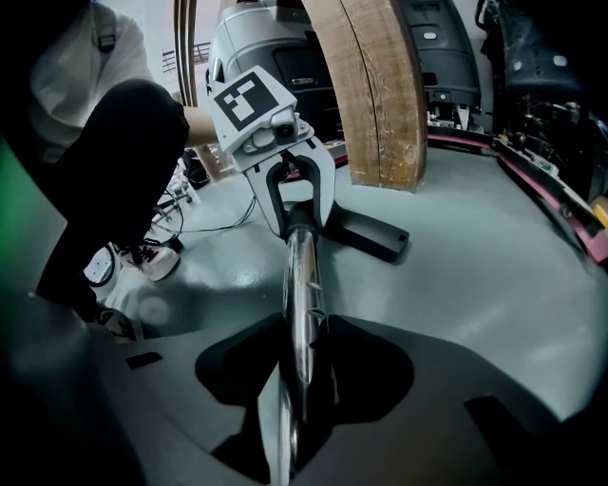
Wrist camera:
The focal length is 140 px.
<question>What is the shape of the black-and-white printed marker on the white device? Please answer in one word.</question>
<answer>Square</answer>
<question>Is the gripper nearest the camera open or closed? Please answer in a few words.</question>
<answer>Closed around a metal tube</answer>
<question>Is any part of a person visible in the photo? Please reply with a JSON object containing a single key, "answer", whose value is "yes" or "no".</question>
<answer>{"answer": "yes"}</answer>
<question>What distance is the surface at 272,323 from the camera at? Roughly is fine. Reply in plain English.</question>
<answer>The surface at 272,323 has a depth from the camera of 88 millimetres.</answer>
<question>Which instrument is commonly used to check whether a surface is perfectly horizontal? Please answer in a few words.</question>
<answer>A spirit level</answer>
